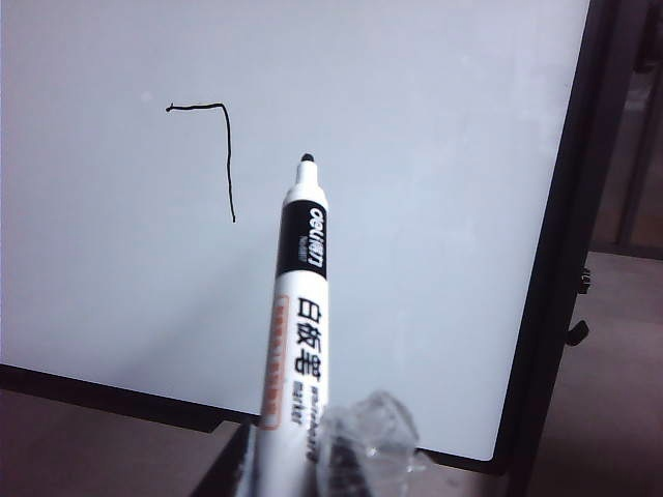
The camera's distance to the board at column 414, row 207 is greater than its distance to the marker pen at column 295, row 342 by 32.1cm.
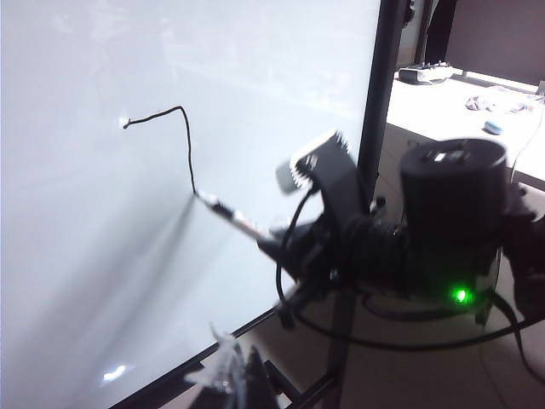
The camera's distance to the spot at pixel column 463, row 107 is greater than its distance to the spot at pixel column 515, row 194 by 107.9cm.
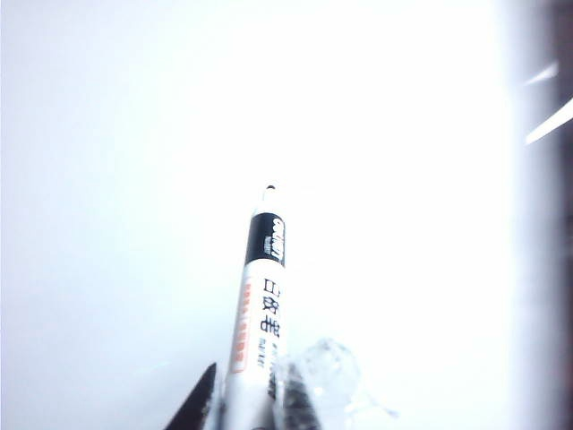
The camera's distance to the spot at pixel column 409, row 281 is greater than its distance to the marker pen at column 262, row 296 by 15.3cm.
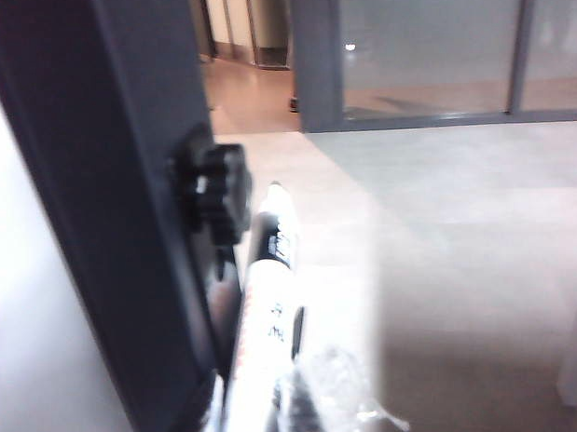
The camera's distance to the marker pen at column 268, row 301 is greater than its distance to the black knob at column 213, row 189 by 3.3cm.
